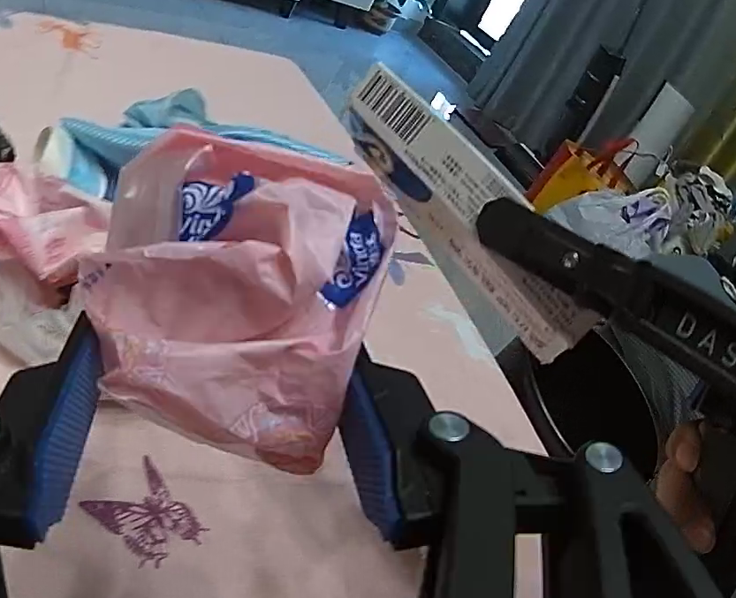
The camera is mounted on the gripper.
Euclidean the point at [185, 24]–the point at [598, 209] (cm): 139.4
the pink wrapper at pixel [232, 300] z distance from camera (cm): 9.7
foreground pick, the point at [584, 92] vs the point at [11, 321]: point at [11, 321]
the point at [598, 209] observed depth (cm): 120.0
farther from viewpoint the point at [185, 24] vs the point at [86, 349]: point at [185, 24]
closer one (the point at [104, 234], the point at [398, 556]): point at [104, 234]
